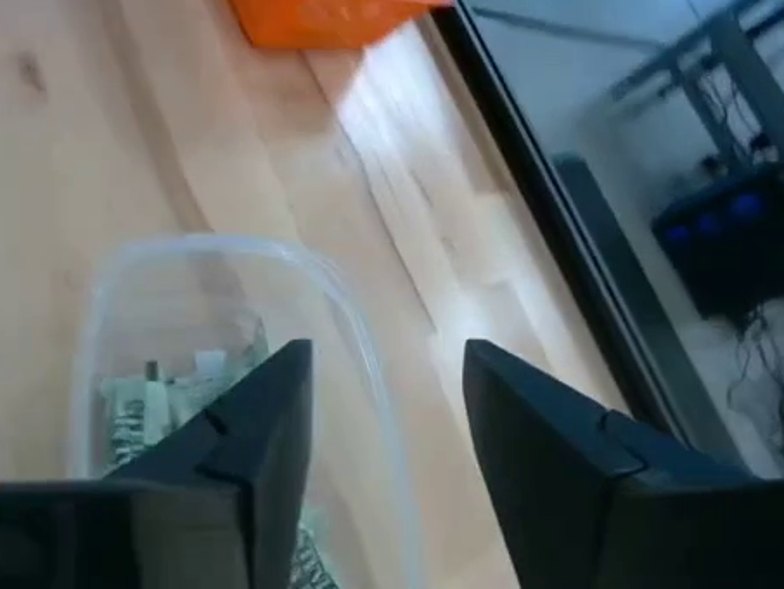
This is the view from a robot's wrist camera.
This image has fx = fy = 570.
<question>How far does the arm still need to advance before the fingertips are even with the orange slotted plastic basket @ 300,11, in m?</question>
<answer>0.198 meters.</answer>
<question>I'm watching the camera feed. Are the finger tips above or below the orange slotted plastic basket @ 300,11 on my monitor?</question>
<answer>Below.</answer>
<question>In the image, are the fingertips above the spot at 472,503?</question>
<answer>Yes.</answer>
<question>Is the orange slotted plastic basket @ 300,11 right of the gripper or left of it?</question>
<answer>Left.</answer>
